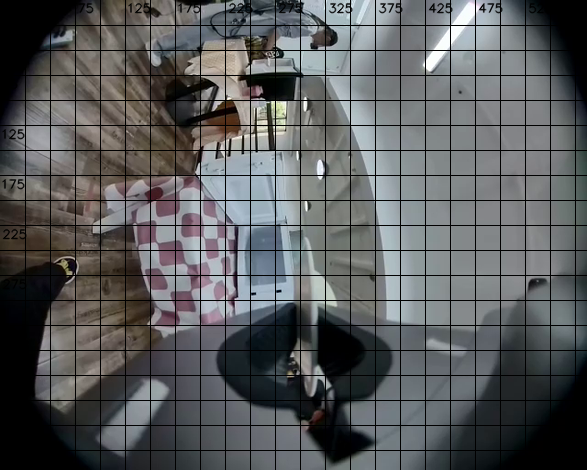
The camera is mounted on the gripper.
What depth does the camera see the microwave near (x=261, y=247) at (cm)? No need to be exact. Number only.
63
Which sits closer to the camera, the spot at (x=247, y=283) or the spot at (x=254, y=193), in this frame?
spot at (x=254, y=193)
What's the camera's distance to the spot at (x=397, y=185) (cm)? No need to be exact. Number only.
171
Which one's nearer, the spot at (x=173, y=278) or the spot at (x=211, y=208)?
spot at (x=173, y=278)
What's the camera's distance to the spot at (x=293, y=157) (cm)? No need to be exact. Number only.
562
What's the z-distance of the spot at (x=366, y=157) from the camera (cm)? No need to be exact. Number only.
170
